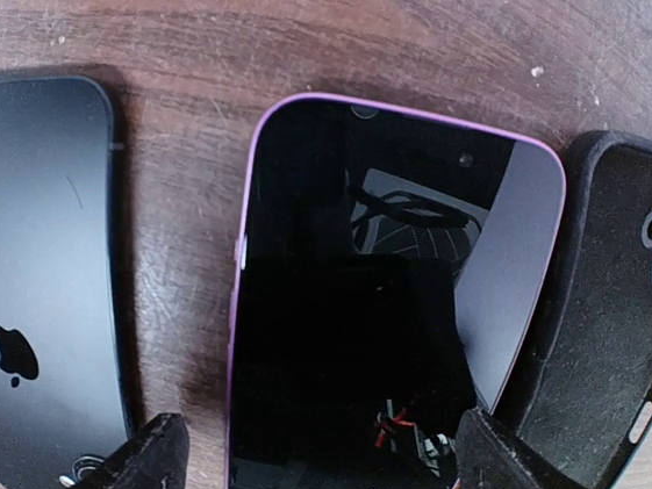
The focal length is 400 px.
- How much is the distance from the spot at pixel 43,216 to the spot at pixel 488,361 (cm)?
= 11.9
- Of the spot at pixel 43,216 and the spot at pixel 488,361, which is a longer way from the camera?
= spot at pixel 488,361
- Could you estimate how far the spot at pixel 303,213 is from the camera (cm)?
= 8.3
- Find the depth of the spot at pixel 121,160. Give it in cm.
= 8.0
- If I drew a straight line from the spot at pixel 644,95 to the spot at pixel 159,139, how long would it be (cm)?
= 13.5
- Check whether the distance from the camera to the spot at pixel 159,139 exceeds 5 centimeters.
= Yes
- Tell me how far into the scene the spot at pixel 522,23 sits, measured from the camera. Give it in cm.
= 7.9
